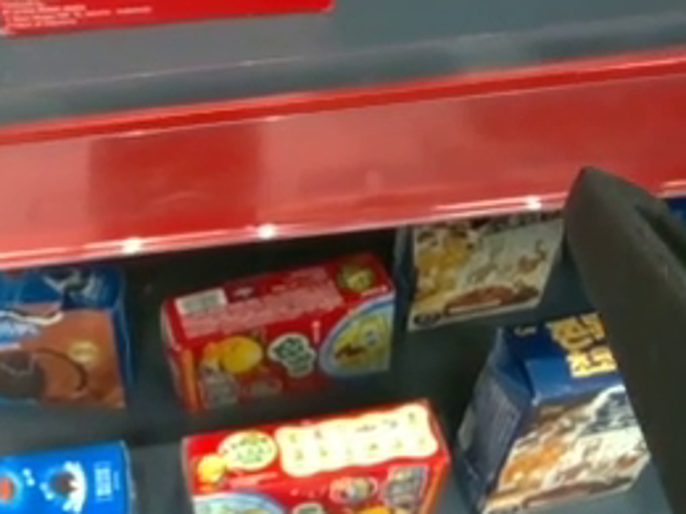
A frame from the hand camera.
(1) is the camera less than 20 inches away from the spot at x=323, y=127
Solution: Yep.
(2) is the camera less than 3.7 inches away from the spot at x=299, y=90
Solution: Nope.
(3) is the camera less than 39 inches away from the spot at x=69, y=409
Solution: Yep.
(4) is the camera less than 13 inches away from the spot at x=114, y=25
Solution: Yep.
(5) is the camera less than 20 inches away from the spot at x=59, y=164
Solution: Yep.
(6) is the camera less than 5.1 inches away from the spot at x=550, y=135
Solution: Nope.
